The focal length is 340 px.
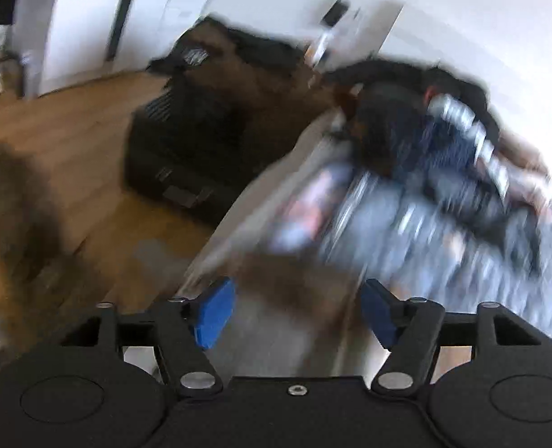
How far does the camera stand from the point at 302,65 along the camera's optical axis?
1.023 m

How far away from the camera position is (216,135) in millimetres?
849

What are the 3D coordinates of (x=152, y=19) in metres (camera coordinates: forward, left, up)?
(1.461, 0.673, 1.064)

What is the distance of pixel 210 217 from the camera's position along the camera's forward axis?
94.0cm

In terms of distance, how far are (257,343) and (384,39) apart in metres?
1.845

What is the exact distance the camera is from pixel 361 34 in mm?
1633

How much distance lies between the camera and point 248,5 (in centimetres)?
173.8

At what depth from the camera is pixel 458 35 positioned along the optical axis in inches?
54.75

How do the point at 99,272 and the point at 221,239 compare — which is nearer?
the point at 221,239

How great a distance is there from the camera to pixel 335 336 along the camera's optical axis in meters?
0.274

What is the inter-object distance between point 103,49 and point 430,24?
167.8 centimetres

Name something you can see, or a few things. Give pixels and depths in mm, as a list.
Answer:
- wooden floor (64, 175): 905 mm

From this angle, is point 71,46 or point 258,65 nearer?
point 258,65

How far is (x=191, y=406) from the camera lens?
0.187ft

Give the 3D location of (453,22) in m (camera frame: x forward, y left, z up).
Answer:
(1.410, -0.962, 1.093)

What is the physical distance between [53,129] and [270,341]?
4.041ft

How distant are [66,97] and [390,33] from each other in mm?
1649

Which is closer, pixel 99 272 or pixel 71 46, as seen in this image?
pixel 99 272
